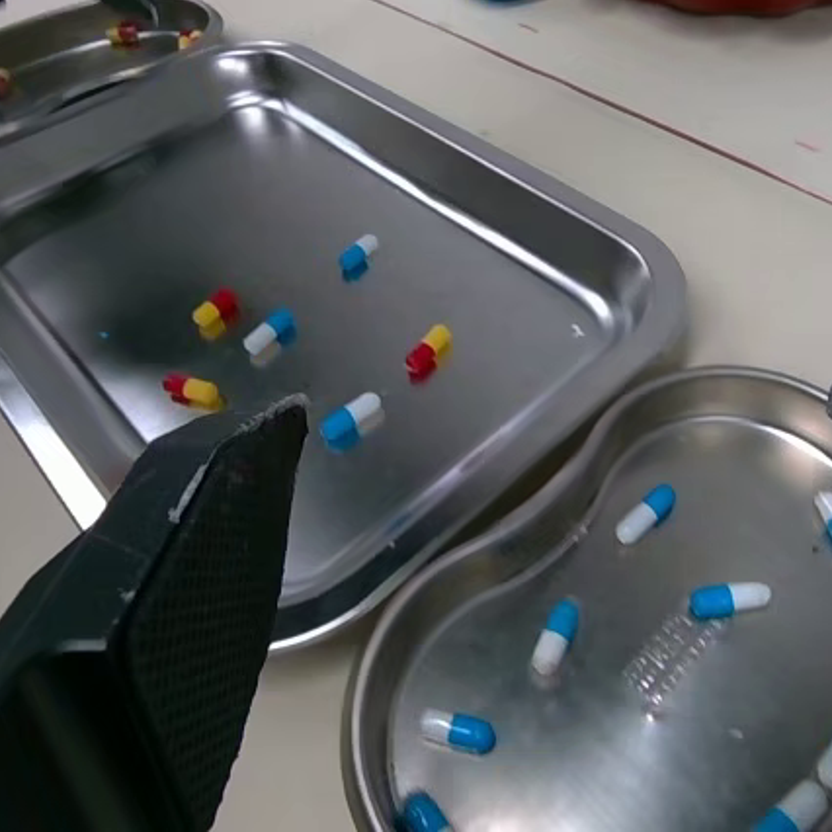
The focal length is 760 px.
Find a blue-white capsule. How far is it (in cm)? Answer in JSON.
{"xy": [463, 733], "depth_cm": 18.5}
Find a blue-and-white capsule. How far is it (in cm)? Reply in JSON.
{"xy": [653, 508], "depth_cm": 22.7}
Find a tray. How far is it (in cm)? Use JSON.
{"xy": [63, 247], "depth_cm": 33.5}
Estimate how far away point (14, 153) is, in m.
0.35
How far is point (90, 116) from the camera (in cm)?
37.2
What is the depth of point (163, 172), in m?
0.37
